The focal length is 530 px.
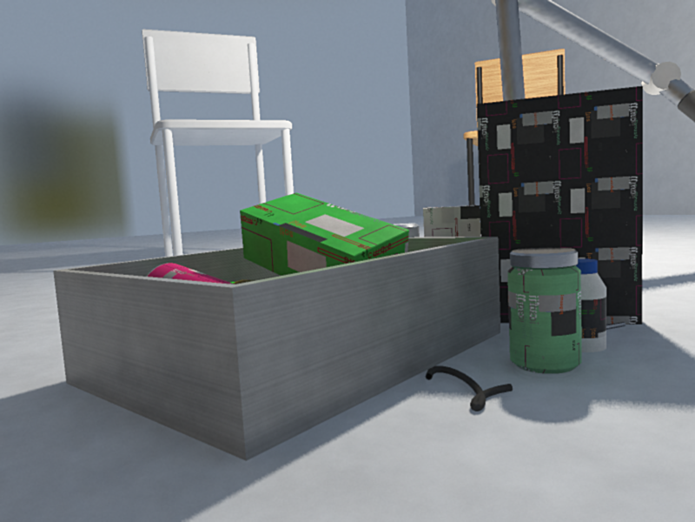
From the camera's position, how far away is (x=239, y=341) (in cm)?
35.6

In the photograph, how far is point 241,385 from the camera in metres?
0.358

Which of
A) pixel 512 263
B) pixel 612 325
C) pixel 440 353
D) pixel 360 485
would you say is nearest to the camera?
pixel 360 485

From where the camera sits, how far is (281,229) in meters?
0.565

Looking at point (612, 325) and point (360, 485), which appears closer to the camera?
point (360, 485)

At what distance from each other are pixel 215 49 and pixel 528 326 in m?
1.901

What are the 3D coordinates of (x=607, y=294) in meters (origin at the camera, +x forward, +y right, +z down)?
(0.670, 0.329, 0.042)

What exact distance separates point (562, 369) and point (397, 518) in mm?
274

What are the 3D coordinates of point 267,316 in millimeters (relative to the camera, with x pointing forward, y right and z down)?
(374, -57, 39)

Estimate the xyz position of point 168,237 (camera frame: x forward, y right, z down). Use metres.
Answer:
(2.016, -0.682, -0.087)

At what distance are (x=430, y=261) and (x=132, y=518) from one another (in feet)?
1.126

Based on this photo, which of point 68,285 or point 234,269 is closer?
point 68,285

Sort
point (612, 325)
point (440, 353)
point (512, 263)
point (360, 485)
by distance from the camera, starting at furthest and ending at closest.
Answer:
point (612, 325) > point (440, 353) > point (512, 263) > point (360, 485)

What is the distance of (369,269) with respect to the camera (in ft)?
1.510

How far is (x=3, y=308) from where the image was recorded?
42.64 inches

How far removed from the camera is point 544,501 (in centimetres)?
29.5

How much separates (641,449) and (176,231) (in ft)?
4.984

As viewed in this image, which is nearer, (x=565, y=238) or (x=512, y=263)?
(x=512, y=263)

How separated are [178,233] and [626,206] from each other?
52.75 inches

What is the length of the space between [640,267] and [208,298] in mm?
541

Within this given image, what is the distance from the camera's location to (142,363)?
17.49 inches

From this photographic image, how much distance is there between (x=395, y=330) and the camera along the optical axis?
19.37 inches

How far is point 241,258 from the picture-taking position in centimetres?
71.6
